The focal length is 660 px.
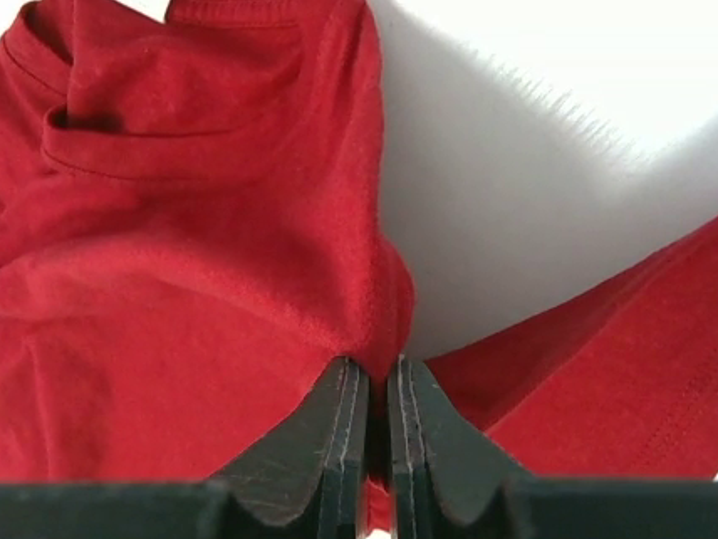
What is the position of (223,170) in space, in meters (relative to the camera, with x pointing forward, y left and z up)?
(0.262, 0.053, 0.039)

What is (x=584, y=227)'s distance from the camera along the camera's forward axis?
0.699 ft

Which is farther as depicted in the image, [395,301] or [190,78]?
[190,78]

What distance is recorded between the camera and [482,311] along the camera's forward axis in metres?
0.241

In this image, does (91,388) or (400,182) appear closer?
(400,182)

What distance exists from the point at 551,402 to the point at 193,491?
0.210 meters

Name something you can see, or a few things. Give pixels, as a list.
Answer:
- bright red t-shirt [151,251]

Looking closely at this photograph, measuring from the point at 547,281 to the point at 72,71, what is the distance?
200 mm

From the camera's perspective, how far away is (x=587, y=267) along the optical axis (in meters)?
0.217

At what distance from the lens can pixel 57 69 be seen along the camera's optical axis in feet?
0.918

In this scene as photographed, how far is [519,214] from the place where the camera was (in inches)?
8.77

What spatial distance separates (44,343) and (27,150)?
10.2 centimetres

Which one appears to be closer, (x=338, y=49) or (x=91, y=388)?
(x=338, y=49)

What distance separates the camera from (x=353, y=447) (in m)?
0.092

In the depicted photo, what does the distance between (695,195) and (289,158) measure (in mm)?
138

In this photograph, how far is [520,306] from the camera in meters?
0.233

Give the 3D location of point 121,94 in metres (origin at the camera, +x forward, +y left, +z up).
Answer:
(0.264, 0.094, 0.069)

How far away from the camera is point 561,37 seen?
0.199m
